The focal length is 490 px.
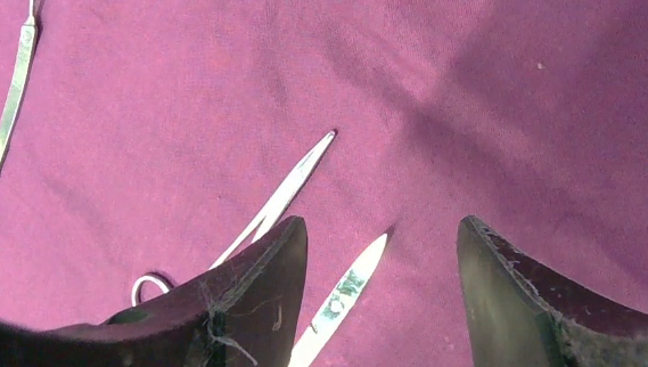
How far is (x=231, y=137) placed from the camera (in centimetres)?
23.0

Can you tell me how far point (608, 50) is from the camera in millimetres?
150

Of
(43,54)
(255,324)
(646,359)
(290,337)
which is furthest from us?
(43,54)

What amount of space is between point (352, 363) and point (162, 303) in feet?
0.53

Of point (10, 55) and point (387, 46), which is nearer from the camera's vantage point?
point (387, 46)

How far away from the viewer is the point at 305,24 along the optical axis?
0.651 feet

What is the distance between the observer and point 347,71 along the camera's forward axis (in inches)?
7.69

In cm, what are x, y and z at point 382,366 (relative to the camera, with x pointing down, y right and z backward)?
(8.3, 2.7, -22.4)

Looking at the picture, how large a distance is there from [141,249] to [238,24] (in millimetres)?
133

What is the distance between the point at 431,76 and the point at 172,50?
122mm

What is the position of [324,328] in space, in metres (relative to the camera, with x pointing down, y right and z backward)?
(0.067, 0.001, -0.234)

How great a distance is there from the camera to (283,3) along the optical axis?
0.659 ft

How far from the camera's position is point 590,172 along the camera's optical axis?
16.3 cm

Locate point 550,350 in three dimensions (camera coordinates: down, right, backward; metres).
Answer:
(0.022, 0.031, -0.064)

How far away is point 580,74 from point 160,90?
18.5 cm

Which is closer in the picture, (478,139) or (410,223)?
(478,139)

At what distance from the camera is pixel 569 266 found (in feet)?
0.57

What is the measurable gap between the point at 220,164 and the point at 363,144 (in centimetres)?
7.4

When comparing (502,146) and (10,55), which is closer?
(502,146)

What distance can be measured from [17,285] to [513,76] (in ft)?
1.06

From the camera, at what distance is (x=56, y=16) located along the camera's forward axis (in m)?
0.26

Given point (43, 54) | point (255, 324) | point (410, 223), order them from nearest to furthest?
1. point (255, 324)
2. point (410, 223)
3. point (43, 54)

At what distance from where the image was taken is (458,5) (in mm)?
169
